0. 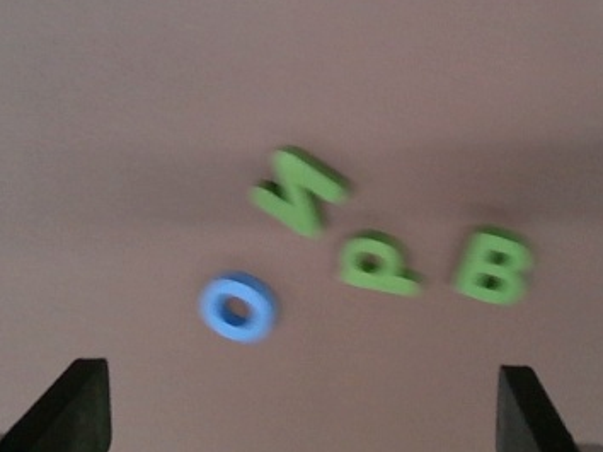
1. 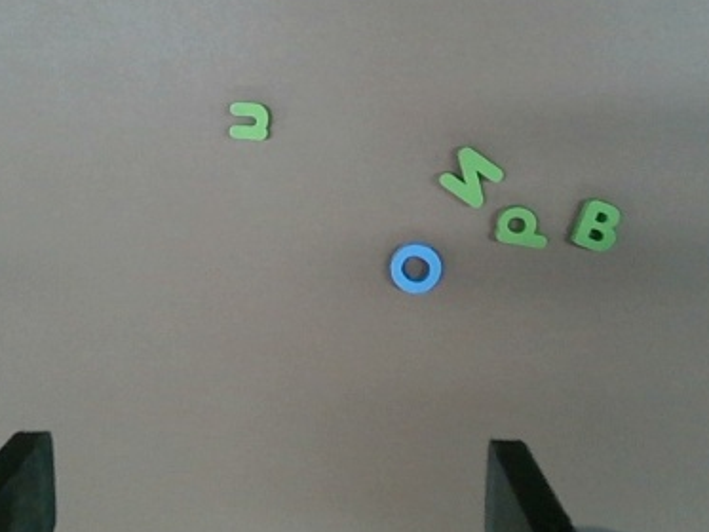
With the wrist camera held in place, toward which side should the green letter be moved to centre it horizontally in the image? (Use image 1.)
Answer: Left
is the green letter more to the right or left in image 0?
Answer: Right
